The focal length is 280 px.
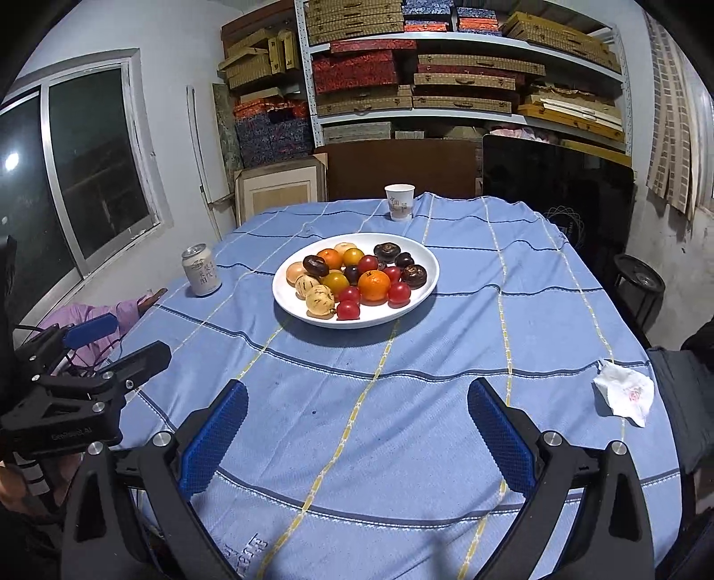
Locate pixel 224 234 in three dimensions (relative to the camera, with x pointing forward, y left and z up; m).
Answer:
(1.641, 0.898, 0.469)

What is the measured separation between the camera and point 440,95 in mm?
1078

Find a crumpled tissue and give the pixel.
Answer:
[624,394]

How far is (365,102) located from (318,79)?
0.934 ft

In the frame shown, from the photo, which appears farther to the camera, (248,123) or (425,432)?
(248,123)

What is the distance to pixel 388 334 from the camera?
0.35 m

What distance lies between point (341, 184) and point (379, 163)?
25.1 centimetres

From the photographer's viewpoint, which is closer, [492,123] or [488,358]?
[488,358]

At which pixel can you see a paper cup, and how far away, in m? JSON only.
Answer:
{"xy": [400, 202], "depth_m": 0.618}

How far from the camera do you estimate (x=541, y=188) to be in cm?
108.6

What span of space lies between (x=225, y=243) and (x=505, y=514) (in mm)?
763

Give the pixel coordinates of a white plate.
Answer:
[424,286]

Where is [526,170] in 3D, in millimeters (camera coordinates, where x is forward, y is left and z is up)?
(1068, -837, 670)

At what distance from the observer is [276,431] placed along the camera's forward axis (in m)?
0.25

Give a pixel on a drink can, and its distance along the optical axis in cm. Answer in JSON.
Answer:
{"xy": [202, 270], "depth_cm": 45.0}

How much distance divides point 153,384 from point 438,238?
590 millimetres

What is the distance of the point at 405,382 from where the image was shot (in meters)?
0.28

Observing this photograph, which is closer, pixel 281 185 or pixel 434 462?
pixel 434 462

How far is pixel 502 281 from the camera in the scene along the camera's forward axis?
38.6 centimetres

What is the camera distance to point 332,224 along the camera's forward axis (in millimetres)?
670

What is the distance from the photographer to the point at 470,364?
0.29 meters
